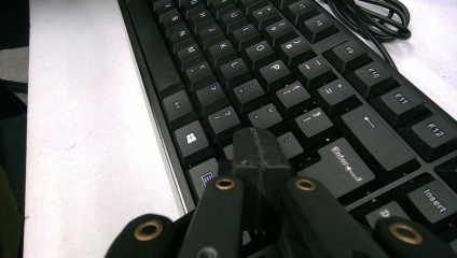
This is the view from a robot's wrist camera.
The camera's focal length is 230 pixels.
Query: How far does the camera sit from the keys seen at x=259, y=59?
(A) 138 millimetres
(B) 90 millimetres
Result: (A) 138 millimetres
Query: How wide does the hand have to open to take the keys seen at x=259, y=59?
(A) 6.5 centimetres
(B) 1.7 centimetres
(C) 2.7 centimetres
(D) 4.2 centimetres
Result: (B) 1.7 centimetres
